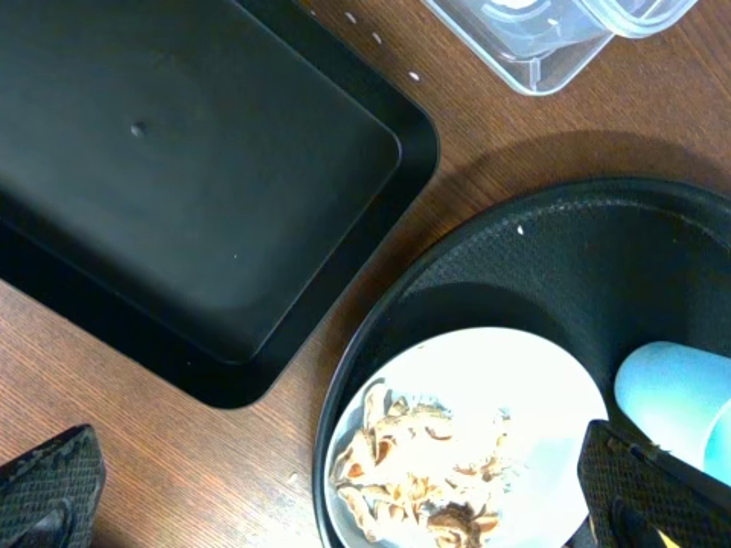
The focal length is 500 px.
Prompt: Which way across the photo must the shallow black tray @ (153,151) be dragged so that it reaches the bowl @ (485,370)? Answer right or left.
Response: right

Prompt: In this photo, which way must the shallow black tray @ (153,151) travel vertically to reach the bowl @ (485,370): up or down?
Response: down

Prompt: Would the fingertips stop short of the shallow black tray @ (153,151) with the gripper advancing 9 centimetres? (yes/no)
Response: yes

